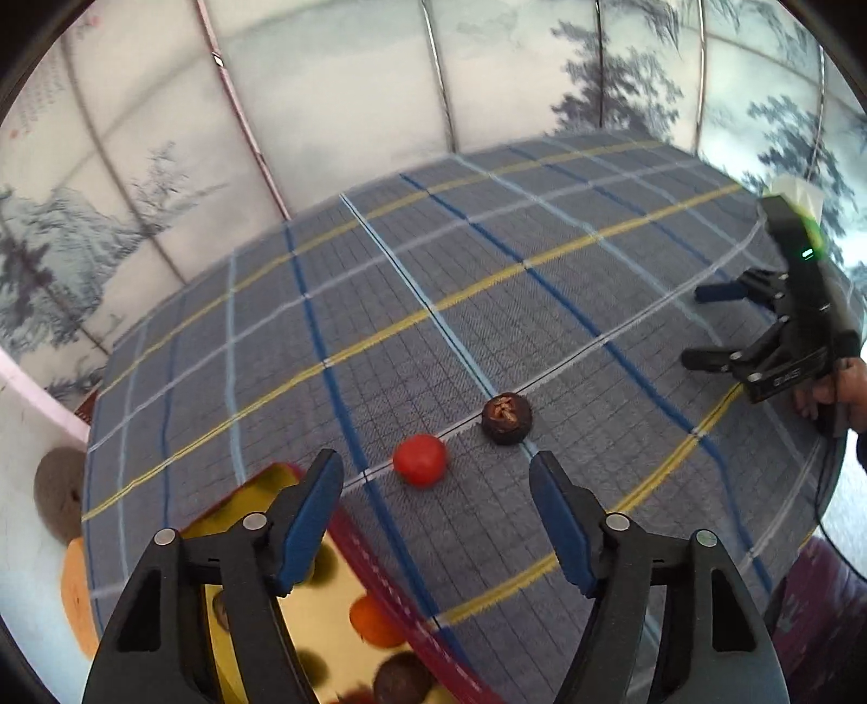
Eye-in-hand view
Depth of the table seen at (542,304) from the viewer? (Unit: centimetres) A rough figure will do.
28 centimeters

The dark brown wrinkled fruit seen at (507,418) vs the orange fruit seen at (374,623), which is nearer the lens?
the orange fruit

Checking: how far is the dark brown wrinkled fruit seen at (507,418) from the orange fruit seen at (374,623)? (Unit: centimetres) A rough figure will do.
14 centimeters

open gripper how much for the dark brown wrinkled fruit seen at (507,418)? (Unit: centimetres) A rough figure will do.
3 centimeters

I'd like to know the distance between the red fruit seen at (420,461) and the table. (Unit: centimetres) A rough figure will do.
17 centimeters

